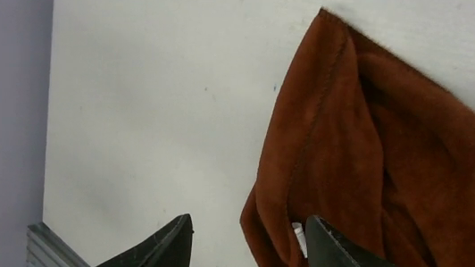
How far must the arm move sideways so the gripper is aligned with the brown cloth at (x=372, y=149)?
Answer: That's 82 millimeters to the right.
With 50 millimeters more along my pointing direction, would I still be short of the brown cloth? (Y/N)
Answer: Y
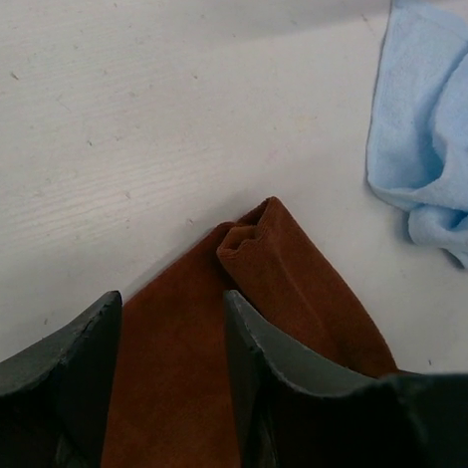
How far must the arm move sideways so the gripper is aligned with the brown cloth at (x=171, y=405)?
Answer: That's 5 millimeters to the left.
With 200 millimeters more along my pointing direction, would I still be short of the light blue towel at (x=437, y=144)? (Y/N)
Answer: N
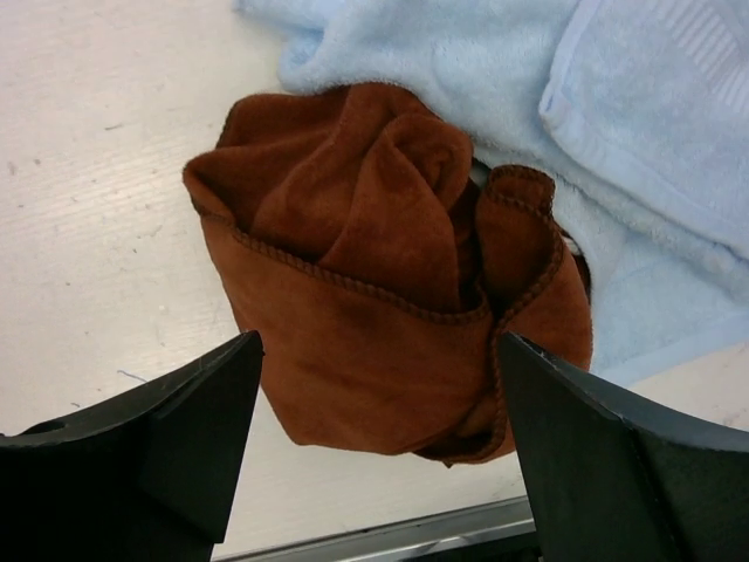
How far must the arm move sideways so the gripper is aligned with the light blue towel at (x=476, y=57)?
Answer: That's 39 millimeters to the right.
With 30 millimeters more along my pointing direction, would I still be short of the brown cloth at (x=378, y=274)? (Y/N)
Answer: Y
